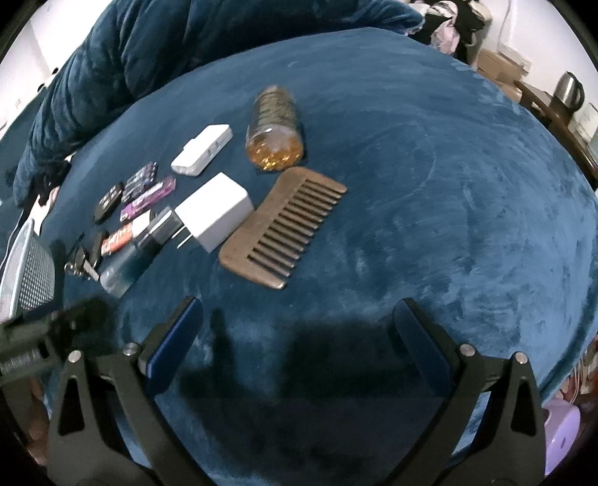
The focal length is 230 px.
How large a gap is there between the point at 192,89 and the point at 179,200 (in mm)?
336

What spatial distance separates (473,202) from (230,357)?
0.196m

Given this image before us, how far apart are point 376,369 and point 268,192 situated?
0.145 meters

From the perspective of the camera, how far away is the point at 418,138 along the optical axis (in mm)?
173

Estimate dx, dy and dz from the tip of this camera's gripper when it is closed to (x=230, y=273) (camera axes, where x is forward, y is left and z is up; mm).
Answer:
(19, 44, 14)

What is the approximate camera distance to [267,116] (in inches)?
6.61

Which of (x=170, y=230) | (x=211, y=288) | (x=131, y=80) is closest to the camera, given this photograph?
(x=211, y=288)

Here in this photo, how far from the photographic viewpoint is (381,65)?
10.80 inches

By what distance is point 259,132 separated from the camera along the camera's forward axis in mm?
159

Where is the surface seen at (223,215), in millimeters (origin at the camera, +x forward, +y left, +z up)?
(149, 49, 16)

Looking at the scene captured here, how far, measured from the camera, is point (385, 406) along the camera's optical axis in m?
0.092

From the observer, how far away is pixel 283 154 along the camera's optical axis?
0.168m

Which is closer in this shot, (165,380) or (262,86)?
(165,380)

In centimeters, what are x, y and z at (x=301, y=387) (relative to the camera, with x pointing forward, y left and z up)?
(10.7, -0.3, -8.1)

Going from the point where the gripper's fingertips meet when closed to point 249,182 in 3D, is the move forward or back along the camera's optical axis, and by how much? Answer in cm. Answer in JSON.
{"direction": "forward", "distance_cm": 5.9}

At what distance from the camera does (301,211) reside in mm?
154

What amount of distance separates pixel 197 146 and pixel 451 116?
276 millimetres

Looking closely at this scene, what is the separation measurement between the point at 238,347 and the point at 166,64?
0.692 meters

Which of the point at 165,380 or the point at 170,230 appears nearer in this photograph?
the point at 165,380

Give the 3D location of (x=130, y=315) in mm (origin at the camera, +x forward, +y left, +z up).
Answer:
(148, 138, -64)

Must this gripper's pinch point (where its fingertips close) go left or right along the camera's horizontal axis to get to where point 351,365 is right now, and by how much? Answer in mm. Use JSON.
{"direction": "right", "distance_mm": 29}

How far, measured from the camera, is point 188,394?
4.44 inches

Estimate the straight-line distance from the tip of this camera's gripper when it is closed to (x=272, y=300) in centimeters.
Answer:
1.6

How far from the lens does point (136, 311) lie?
14.9 cm

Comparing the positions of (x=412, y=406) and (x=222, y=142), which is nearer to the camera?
(x=412, y=406)

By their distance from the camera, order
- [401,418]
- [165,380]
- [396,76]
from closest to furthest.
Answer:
[165,380]
[401,418]
[396,76]

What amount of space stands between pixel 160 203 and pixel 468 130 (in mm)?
324
